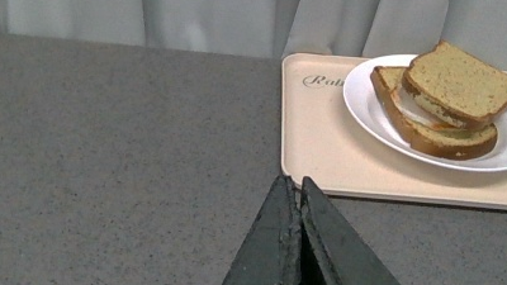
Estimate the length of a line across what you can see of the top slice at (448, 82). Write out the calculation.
Real size: about 10.5 cm
Edge pixels: (411, 63), (500, 110)
Size in the image = sqrt((500 - 411)^2 + (110 - 63)^2) = 101 px
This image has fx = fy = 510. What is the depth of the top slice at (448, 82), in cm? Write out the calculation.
Depth = focal length * real size / size in the image = 510 * 10.5 / 101 = 53.0 cm
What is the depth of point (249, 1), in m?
0.662
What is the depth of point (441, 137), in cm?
53.6
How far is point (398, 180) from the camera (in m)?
0.512
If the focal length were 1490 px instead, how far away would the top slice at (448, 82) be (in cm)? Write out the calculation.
Depth = focal length * real size / size in the image = 1490 * 10.5 / 101 = 154.9 cm
